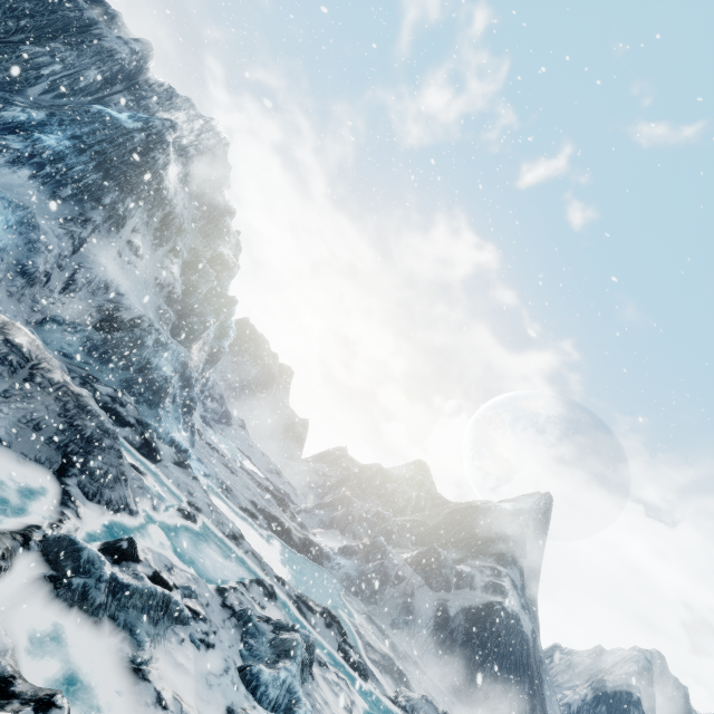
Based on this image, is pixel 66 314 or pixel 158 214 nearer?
pixel 66 314

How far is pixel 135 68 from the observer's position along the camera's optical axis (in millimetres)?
40281

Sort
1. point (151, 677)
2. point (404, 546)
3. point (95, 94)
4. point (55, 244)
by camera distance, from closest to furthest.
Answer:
point (151, 677) → point (55, 244) → point (95, 94) → point (404, 546)

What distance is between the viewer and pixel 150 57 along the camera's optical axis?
41188mm

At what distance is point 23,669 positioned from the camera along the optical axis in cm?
560

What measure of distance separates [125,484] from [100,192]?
92.8 ft

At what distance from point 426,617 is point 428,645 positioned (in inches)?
104

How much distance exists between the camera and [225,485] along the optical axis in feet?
90.3

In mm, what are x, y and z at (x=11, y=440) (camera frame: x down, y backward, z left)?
(2275, -9773, 9453)

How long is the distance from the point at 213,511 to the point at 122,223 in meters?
27.6

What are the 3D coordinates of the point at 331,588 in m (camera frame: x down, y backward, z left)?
(20.75, -32.00, 2.25)

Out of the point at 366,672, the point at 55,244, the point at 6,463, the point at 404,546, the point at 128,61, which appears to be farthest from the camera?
the point at 404,546

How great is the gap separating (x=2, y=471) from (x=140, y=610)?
16.2 feet

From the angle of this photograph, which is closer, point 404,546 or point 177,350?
point 177,350

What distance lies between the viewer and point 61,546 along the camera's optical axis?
779cm

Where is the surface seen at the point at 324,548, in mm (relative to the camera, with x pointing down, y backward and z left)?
(20550, -38344, 3535)

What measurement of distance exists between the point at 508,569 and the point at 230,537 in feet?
160

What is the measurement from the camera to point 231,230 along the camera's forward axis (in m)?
51.5

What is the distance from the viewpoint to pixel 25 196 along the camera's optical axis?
2492 cm

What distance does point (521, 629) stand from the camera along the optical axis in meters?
39.8

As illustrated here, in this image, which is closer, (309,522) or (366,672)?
(366,672)

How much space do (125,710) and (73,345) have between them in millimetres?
21899

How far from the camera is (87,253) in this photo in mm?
27312
